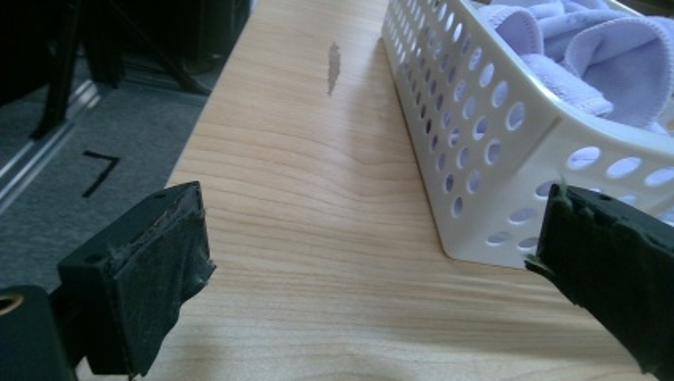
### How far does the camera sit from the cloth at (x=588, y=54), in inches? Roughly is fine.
8 in.

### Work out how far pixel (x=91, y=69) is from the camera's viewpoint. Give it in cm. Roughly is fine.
123 cm.

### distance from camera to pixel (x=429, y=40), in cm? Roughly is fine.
20 cm.

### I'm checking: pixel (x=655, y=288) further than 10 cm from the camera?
Nope.

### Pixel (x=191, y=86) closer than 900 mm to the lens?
Nope.

